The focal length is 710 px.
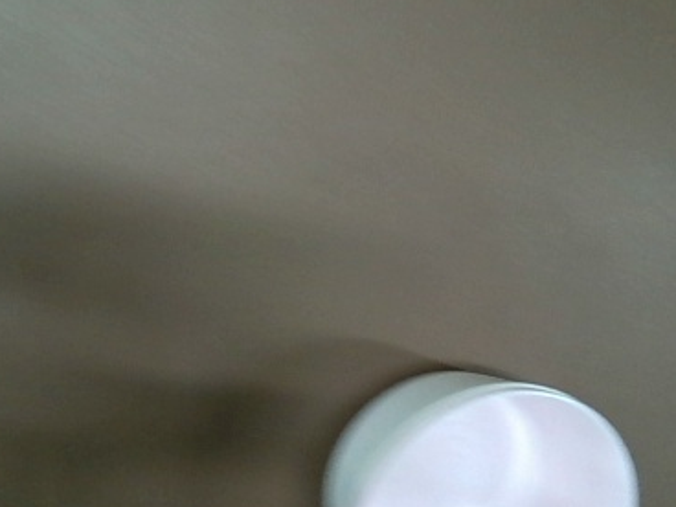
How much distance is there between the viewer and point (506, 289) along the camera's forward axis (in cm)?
30.2

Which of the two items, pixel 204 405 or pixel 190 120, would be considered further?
pixel 204 405

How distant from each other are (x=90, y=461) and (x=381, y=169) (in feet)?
0.503

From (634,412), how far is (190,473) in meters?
0.208

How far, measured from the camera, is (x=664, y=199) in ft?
1.053

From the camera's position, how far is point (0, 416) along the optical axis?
0.239m

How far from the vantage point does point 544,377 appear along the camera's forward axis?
12.55 inches

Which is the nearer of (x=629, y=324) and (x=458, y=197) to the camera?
(x=458, y=197)

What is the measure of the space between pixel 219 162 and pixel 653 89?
0.605 ft

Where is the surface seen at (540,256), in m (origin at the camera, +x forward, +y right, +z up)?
(0.305, 0.084, -0.001)

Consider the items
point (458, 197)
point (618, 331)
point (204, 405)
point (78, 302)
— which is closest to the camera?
point (78, 302)

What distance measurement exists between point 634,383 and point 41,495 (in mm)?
262

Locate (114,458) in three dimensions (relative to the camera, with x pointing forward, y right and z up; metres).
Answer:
(0.257, -0.083, -0.076)

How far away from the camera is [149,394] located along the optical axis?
257 millimetres

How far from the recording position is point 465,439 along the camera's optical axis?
0.299 meters

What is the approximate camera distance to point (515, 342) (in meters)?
0.309

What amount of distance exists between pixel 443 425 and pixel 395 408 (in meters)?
0.023

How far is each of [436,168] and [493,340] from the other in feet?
0.259

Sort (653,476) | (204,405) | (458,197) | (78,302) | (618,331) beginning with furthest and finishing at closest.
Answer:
(653,476) > (618,331) > (458,197) > (204,405) > (78,302)

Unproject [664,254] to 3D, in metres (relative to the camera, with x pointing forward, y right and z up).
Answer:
(0.328, 0.144, -0.001)

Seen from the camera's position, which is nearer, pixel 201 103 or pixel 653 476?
pixel 201 103

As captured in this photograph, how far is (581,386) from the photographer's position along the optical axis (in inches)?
12.88

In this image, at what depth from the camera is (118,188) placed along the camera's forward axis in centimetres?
23.8
